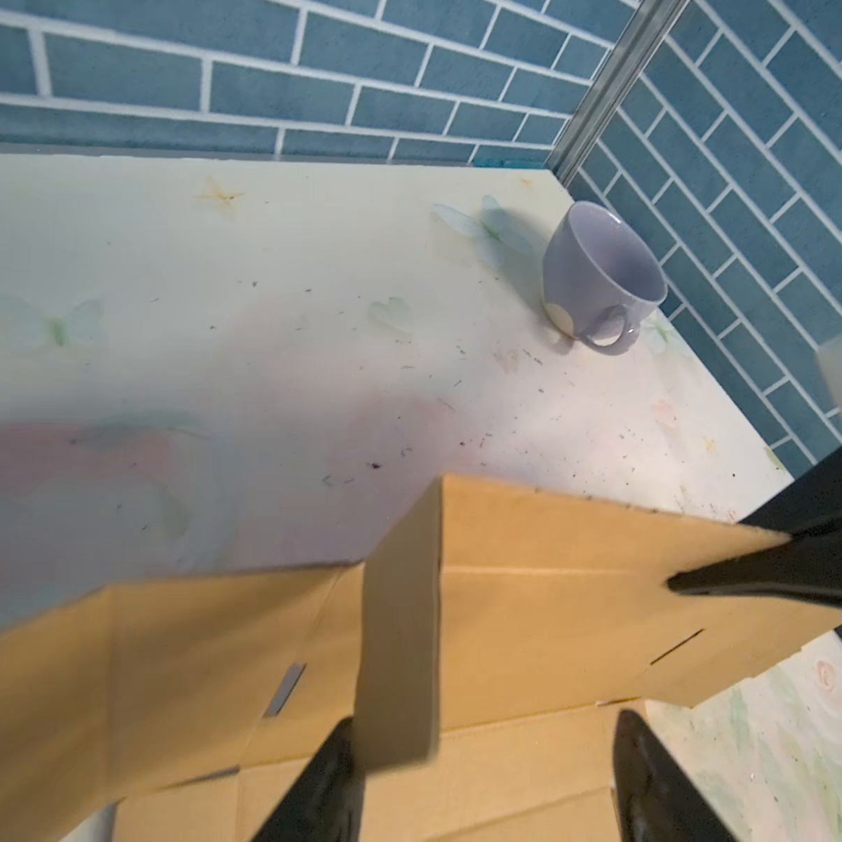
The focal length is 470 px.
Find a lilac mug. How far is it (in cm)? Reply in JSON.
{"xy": [604, 288], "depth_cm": 40.4}
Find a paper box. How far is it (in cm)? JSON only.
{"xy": [506, 618], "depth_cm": 14.6}
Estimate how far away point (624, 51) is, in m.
0.59
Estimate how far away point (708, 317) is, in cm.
65.2
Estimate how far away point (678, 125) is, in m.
0.60
